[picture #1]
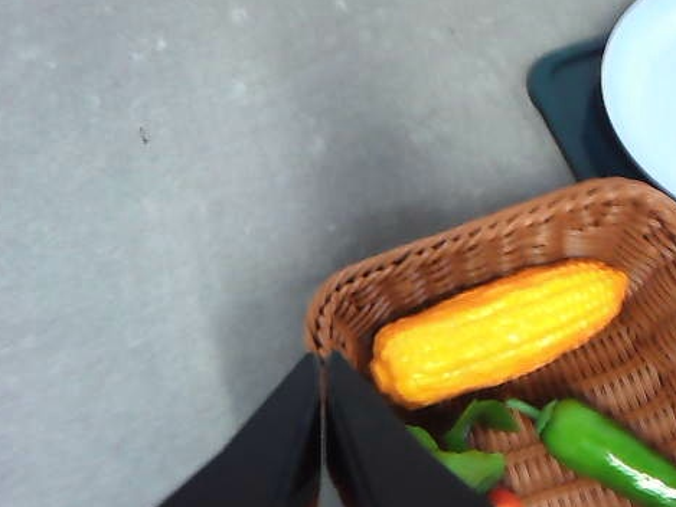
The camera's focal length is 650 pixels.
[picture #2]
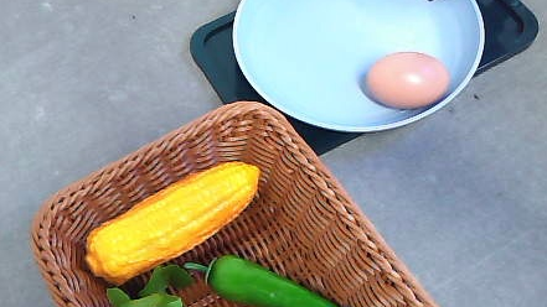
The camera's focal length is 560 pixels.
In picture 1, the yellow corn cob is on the right.
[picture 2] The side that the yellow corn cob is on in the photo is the left.
